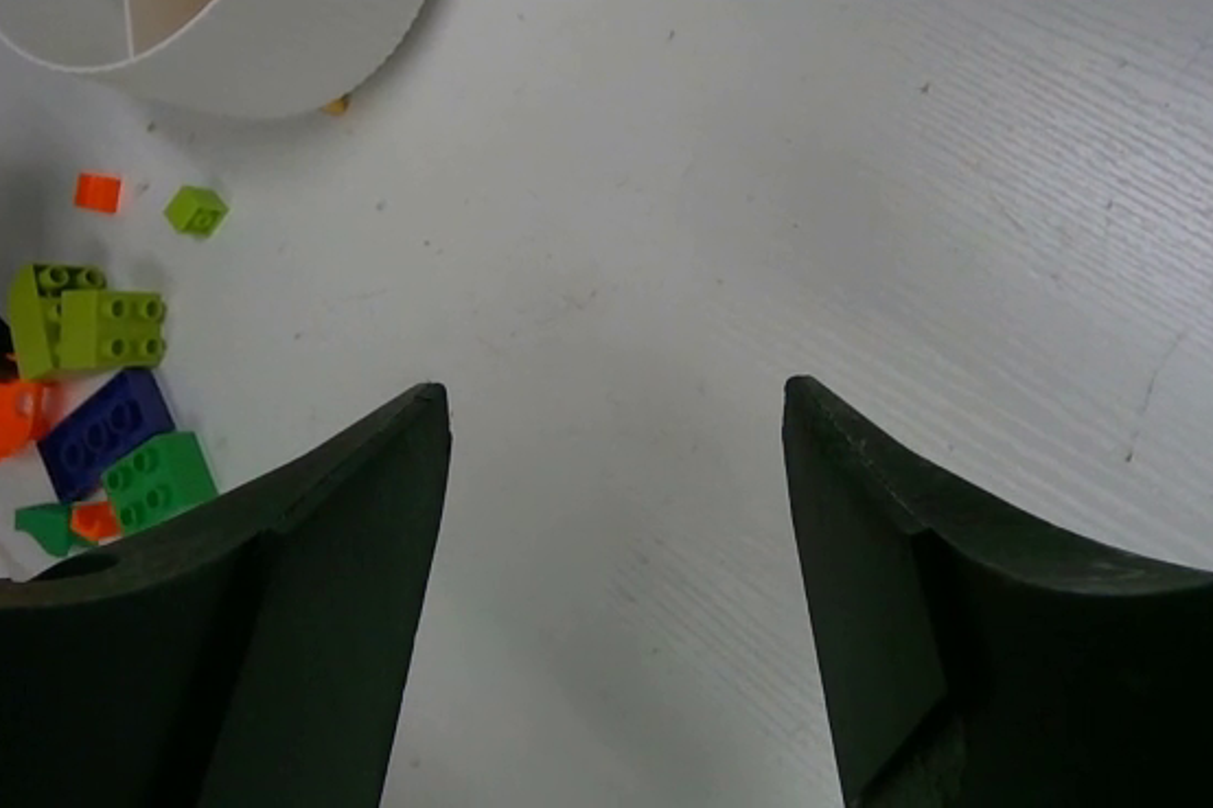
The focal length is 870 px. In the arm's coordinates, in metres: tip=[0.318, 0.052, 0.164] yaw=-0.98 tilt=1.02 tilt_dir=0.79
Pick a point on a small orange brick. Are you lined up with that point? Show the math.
Small orange brick: pixel (99, 193)
Where the gripper would land, going straight down: (770, 392)
Gap right in the image ≈ -0.297 m
Gap up in the image ≈ 0.091 m
Image right, in the arm's axes = (cos(yaw), sin(yaw)) = (cos(-0.98), sin(-0.98)) = (0.557, -0.830)
Image up, in the arm's axes = (-sin(yaw), cos(yaw)) = (0.830, 0.557)
Move = gap right × image right + gap up × image up = -0.297 × (0.557, -0.830) + 0.091 × (0.830, 0.557) = (-0.090, 0.297) m
New position = tip + move = (0.318, 0.052) + (-0.090, 0.297) = (0.228, 0.349) m
Distance to move = √((-0.090)² + 0.297²) = 0.310 m
Lined up (within 0.02 m)? 0.310 ≥ 0.02, so no
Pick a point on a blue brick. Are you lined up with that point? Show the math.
Blue brick: pixel (128, 412)
Where the gripper would land, going straight down: (770, 392)
Gap right in the image ≈ -0.271 m
Gap up in the image ≈ -0.006 m
Image right, in the arm's axes = (cos(yaw), sin(yaw)) = (cos(-0.98), sin(-0.98)) = (0.557, -0.830)
Image up, in the arm's axes = (-sin(yaw), cos(yaw)) = (0.830, 0.557)
Move = gap right × image right + gap up × image up = -0.271 × (0.557, -0.830) + (-0.006) × (0.830, 0.557) = (-0.156, 0.222) m
New position = tip + move = (0.318, 0.052) + (-0.156, 0.222) = (0.162, 0.274) m
Distance to move = √((-0.156)² + 0.222²) = 0.271 m
Lined up (within 0.02 m)? 0.271 ≥ 0.02, so no
